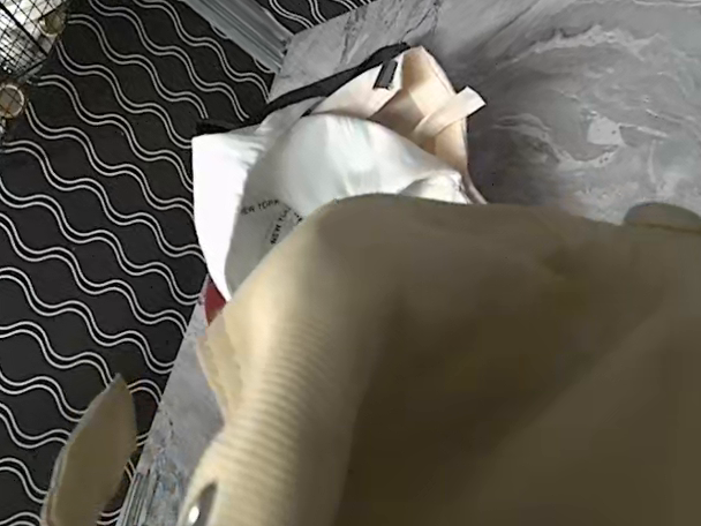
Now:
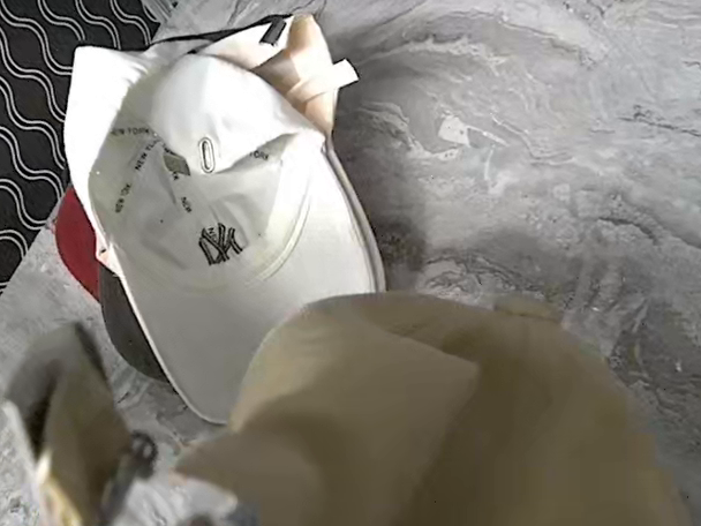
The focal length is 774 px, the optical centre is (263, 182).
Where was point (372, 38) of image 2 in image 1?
[494, 47]
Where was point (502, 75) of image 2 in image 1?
[648, 59]
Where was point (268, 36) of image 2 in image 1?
[380, 80]
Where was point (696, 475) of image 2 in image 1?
out of view
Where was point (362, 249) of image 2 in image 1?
hidden
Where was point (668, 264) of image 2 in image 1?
out of view
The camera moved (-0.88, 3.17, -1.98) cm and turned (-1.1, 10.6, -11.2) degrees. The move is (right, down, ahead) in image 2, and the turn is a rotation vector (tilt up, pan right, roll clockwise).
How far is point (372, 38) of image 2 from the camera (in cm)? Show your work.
In image 1: (494, 47)
Lens distortion: small, but non-square pixels can throw off triangulation
Estimated depth ≈ 73.9 cm
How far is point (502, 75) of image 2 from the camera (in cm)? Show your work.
In image 1: (648, 59)
Lens distortion: small, but non-square pixels can throw off triangulation
Estimated depth ≈ 62.1 cm
